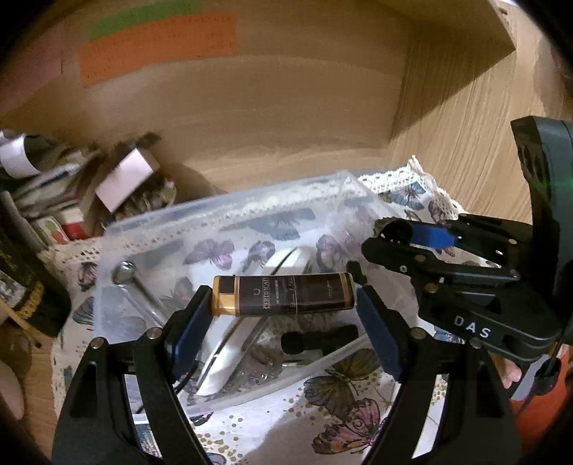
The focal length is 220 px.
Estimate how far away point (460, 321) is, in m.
0.067
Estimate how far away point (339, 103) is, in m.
0.315
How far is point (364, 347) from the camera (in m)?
0.166
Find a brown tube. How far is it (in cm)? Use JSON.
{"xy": [239, 296], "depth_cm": 10.9}
